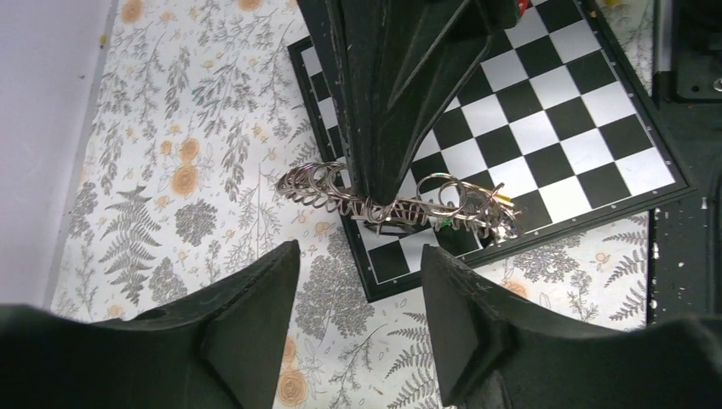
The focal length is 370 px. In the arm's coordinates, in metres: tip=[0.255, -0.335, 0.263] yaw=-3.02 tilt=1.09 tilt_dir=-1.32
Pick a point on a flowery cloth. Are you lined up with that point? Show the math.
Flowery cloth: at (202, 129)
Going straight down, the gripper lands at: (419, 273)
Offset right in the image: about -0.278 m
Offset up in the image: about 0.187 m
Image right, in the arm's axes = (cos(yaw), sin(yaw)) = (cos(-3.02), sin(-3.02)) = (-0.993, -0.121)
Image up, in the arm's axes = (-sin(yaw), cos(yaw)) = (0.121, -0.993)
Move = offset right * image right + offset up * image up = -0.278 * (-0.993, -0.121) + 0.187 * (0.121, -0.993) = (0.299, -0.152) m
Target = tip + move = (0.255, -0.335) + (0.299, -0.152) = (0.554, -0.487) m
Distance to move = sqrt(0.299^2 + (-0.152)^2) = 0.335 m
Lined up (within 0.02 m)? 0.335 >= 0.02, so no
